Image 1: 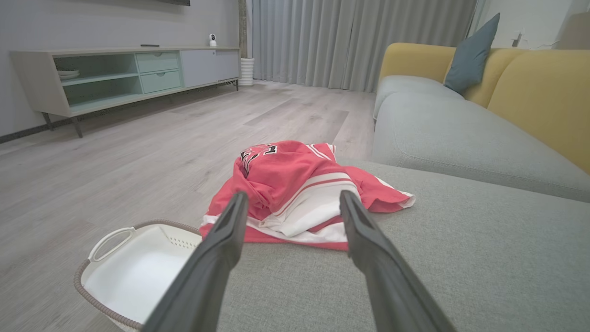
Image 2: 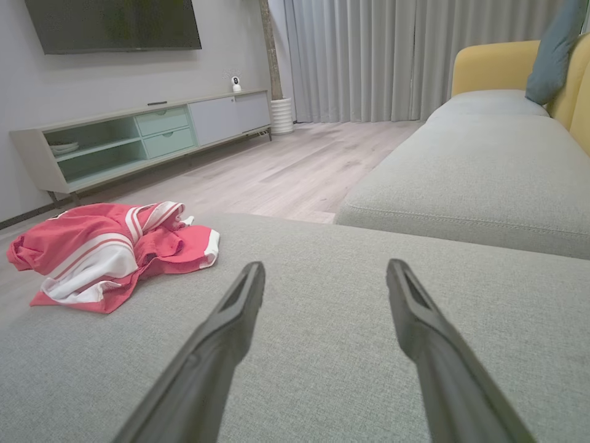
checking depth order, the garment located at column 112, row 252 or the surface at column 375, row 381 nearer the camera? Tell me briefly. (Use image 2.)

Should be the surface at column 375, row 381.

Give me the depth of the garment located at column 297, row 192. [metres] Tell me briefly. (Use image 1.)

0.3 metres or so.

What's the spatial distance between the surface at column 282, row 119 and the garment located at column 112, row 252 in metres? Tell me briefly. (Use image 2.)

~3.4 metres

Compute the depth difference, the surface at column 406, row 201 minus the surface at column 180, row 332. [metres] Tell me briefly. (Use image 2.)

The surface at column 406, row 201 sits 0.3 metres further back.

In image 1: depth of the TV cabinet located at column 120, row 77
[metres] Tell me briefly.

Estimated at 1.7 metres.

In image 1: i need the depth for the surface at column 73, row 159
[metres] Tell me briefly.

I'd estimate 1.2 metres.

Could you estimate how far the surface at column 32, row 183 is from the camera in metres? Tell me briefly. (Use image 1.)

Maybe 1.0 metres.

